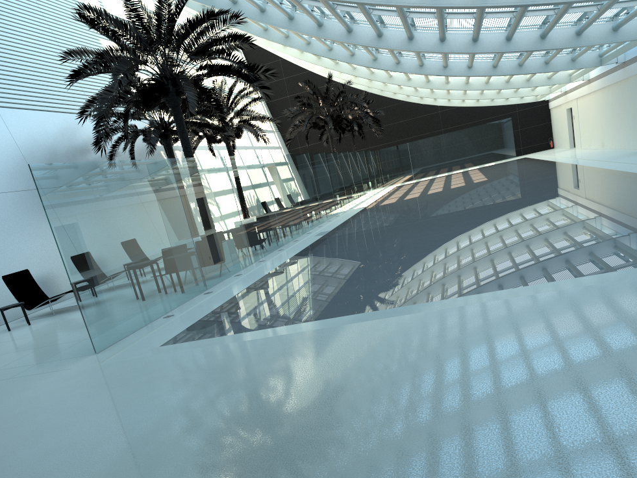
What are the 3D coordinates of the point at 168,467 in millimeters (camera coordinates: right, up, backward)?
(-1033, -1551, -3671)

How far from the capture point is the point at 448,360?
14.9 feet

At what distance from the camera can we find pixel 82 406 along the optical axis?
18.2 feet

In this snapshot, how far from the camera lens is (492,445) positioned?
3.04m

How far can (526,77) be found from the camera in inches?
1157

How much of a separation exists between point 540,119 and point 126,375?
132ft

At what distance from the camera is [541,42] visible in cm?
1792

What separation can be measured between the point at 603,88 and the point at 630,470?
27.6m

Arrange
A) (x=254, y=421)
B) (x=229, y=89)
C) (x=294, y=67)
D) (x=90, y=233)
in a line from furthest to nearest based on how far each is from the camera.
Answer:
(x=294, y=67), (x=229, y=89), (x=90, y=233), (x=254, y=421)

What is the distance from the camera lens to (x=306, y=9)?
1716 cm

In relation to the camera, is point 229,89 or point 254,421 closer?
point 254,421

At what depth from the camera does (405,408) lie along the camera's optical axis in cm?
380

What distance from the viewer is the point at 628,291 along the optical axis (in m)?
5.29

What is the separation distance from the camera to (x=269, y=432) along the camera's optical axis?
390cm

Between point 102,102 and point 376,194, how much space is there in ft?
77.2

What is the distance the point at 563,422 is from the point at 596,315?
1996 mm

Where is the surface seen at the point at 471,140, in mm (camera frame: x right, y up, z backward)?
(10579, 6654, -41242)

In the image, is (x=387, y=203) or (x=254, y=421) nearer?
(x=254, y=421)

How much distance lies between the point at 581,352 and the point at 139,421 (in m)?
3.64

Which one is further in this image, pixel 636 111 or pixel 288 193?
pixel 636 111

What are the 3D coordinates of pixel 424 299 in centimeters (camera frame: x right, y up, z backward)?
(132, -74, -698)

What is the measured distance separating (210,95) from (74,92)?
7891mm

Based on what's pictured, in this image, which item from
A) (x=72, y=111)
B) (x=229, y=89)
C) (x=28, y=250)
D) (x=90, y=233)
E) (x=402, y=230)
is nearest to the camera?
(x=90, y=233)
